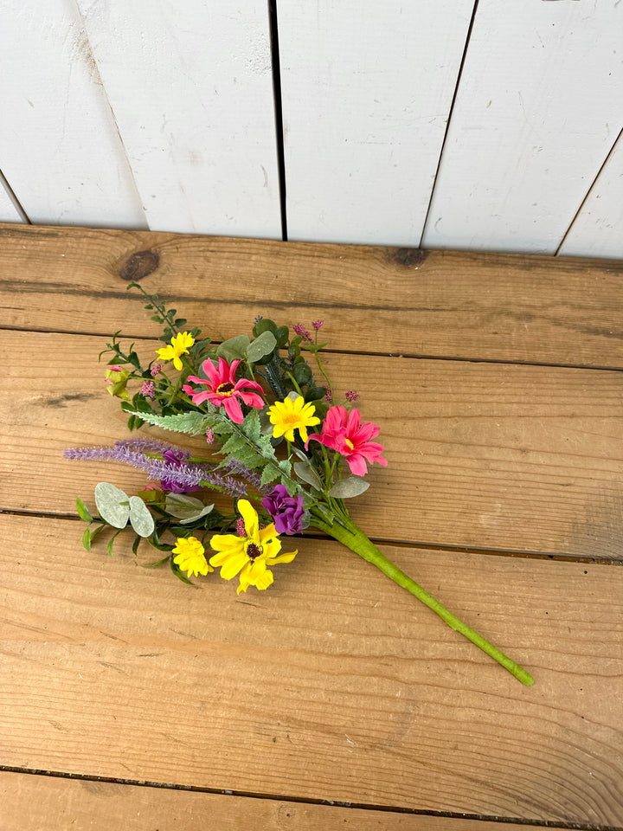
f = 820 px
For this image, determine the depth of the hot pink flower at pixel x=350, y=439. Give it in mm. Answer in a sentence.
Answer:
From where the picture was taken, the hot pink flower at pixel x=350, y=439 is about 462 mm away.
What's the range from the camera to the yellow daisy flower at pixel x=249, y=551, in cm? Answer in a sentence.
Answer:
The camera sees the yellow daisy flower at pixel x=249, y=551 at a depth of 45.4 cm.
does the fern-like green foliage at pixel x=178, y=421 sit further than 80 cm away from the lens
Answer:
no
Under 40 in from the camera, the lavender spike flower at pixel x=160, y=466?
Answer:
yes
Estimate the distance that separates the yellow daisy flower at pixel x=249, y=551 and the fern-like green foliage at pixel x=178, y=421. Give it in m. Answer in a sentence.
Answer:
Taking depth into account, the yellow daisy flower at pixel x=249, y=551 and the fern-like green foliage at pixel x=178, y=421 are 0.082 m apart.
